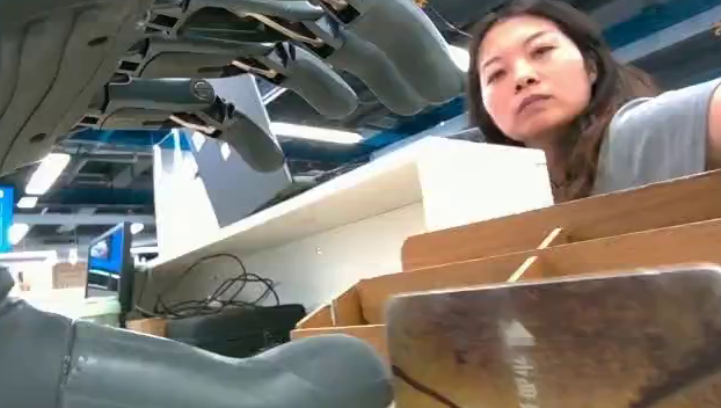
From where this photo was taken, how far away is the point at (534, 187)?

~0.549 m

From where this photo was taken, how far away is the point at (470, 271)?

~0.209 m

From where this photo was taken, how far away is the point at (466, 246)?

~0.240 m

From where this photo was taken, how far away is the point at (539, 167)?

~0.559 m

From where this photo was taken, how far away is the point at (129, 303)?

~1.056 m

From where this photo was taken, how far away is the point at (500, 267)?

~0.200 m

